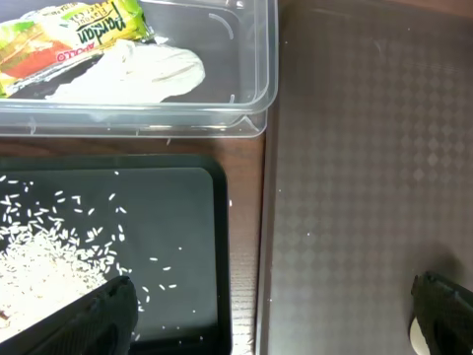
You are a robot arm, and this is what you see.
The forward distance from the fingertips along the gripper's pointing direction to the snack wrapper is 20.7 cm.
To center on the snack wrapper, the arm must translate left.
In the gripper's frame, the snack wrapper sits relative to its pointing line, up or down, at 5.6 cm up.
